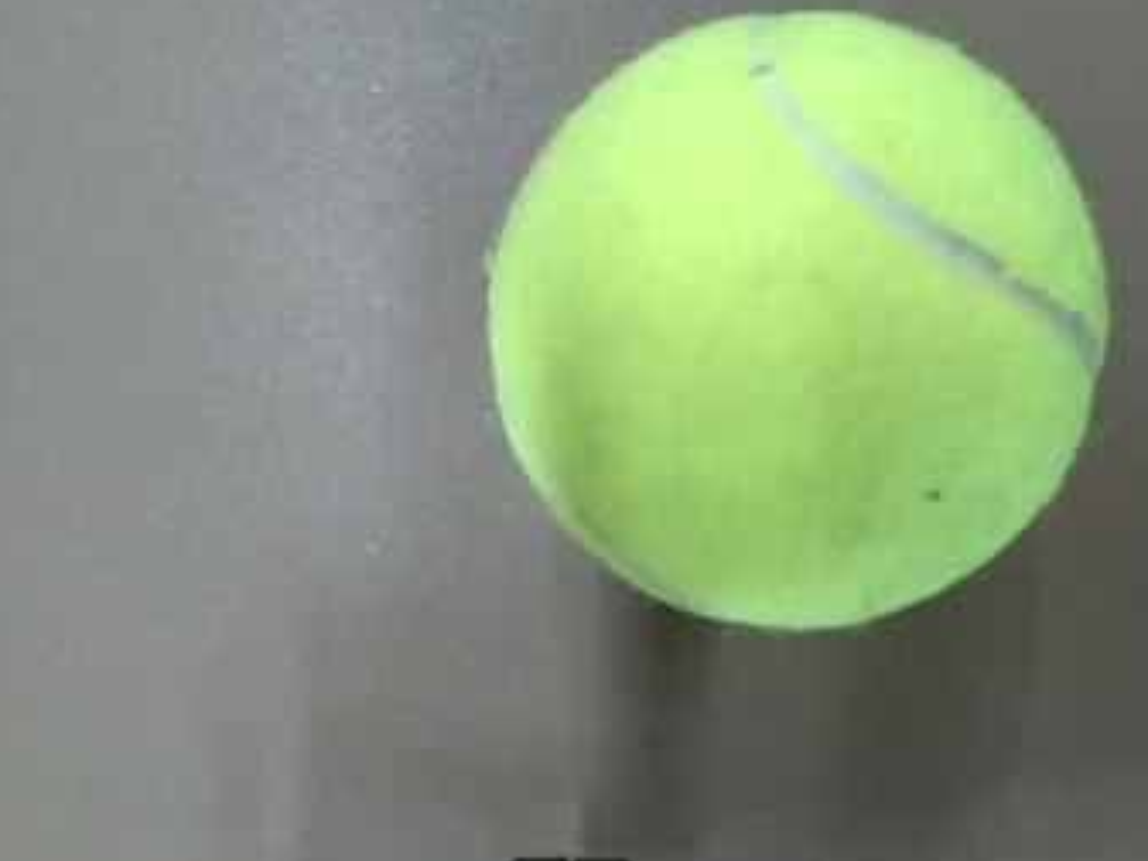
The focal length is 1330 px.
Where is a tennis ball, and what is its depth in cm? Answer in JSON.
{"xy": [801, 298], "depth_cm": 12.3}
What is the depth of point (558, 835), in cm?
18.2
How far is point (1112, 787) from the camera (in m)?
0.18
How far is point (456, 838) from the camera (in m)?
0.18
